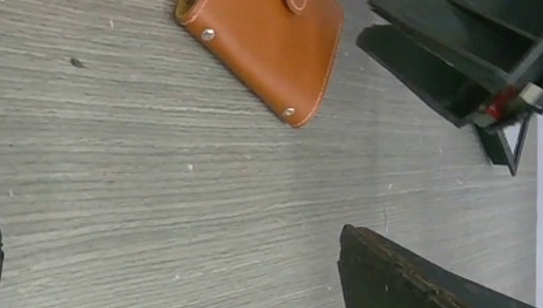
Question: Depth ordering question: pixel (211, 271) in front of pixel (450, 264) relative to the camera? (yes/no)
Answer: yes

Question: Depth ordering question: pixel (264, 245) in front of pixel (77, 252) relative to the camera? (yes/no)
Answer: no

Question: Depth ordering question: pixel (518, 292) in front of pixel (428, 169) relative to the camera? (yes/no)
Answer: no

